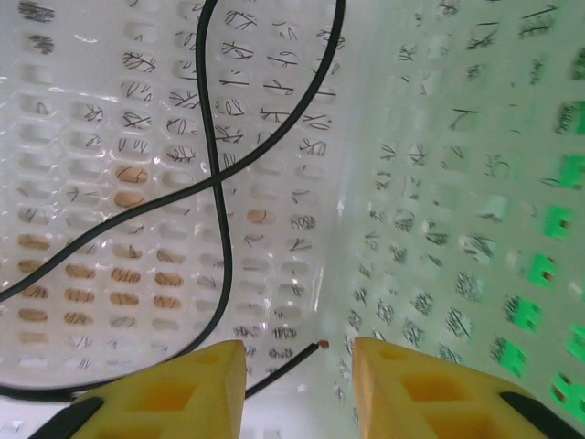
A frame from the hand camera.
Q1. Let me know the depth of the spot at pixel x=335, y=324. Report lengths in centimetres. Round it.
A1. The camera is 14 cm from the spot at pixel x=335, y=324.

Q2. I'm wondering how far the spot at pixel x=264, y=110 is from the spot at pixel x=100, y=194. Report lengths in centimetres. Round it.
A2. The distance is about 7 cm.

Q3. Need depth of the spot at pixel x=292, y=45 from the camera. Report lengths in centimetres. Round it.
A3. Close to 12 cm.

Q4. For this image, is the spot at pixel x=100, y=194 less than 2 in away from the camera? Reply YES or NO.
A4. NO

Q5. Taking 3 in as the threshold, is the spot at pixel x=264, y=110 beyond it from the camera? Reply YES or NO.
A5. YES

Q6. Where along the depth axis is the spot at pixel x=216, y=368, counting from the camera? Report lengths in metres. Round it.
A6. Approximately 0.07 m.

